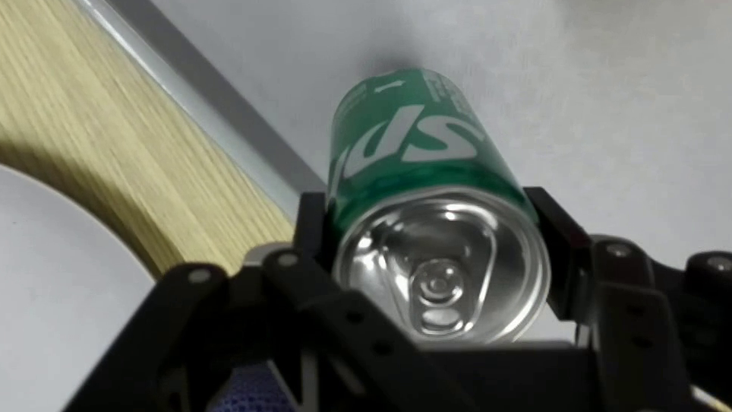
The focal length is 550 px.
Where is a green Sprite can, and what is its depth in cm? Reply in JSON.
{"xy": [441, 255], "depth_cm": 14.0}
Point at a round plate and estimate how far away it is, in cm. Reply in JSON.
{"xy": [6, 282], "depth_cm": 29.7}
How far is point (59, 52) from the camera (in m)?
0.261
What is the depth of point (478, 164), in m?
0.142
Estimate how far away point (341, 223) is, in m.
0.144
